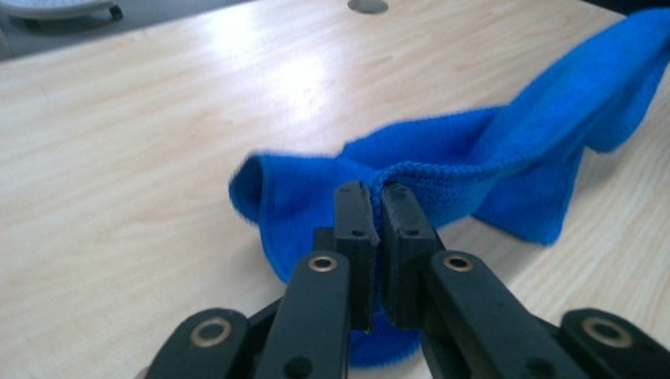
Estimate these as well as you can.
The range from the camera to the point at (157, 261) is 0.18 m.
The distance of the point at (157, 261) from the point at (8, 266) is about 0.08 m.
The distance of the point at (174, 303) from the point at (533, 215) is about 0.21 m.
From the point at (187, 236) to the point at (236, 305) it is 0.05 m.
